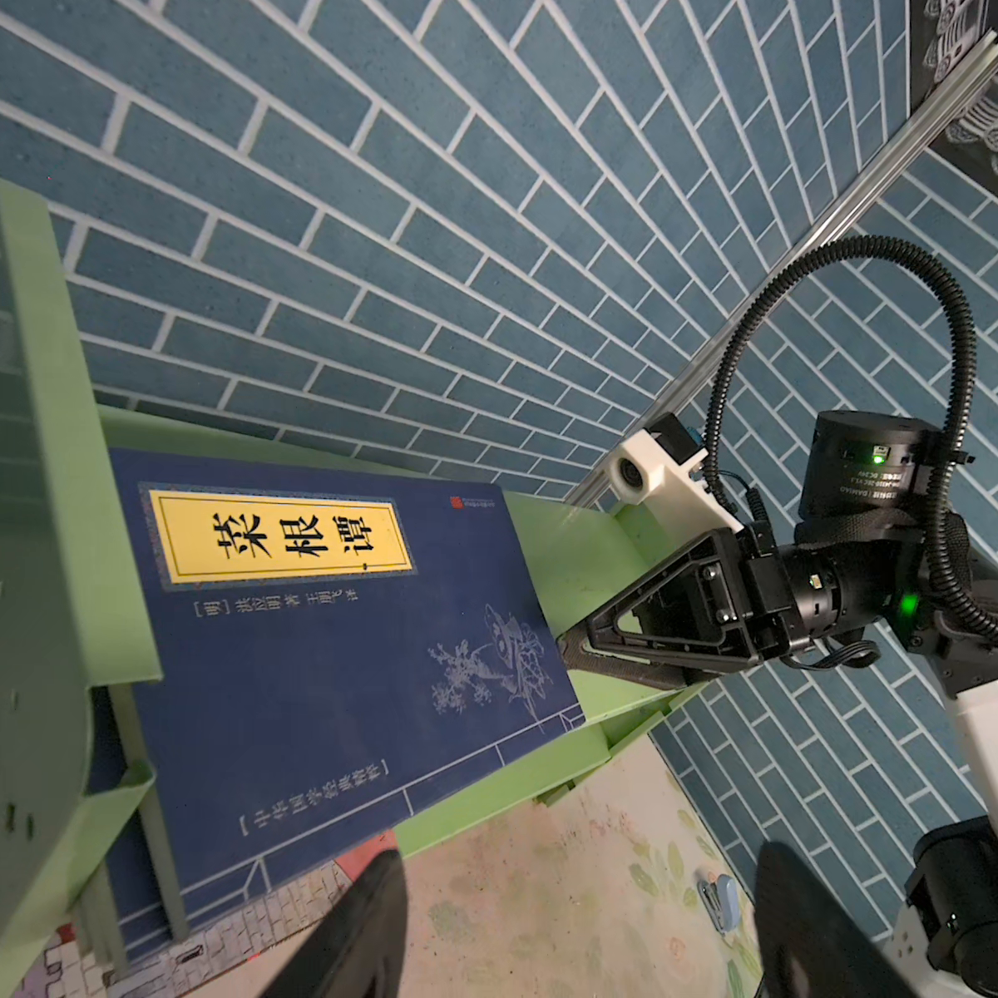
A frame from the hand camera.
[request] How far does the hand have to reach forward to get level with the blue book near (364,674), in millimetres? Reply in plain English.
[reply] Projected onto the approach axis, the distance from the fingertips to the blue book near (364,674) comes to 110 mm.
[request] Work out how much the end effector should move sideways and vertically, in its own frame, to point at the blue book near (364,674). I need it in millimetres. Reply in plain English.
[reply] To line the gripper up with the blue book near (364,674) in its own frame, it should move 79 mm to the left and 49 mm down.
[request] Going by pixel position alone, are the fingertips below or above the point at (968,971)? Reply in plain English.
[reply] The fingertips appear above the point at (968,971) in the image.
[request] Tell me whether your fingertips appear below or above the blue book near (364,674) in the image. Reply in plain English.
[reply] In the image, the fingertips are below the blue book near (364,674).
